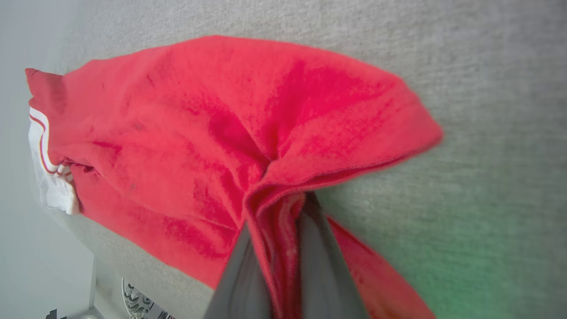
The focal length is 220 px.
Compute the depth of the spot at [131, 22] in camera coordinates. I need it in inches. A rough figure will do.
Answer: 7 in or so.
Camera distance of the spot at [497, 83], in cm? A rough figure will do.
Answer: 7 cm.
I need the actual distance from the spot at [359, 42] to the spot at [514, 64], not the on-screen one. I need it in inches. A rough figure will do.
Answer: Estimated: 2 in.
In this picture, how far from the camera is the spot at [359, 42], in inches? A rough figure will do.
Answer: Roughly 4 in.
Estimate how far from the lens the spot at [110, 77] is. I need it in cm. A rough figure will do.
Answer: The spot at [110, 77] sits about 18 cm away.
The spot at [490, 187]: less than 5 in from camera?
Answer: Yes.
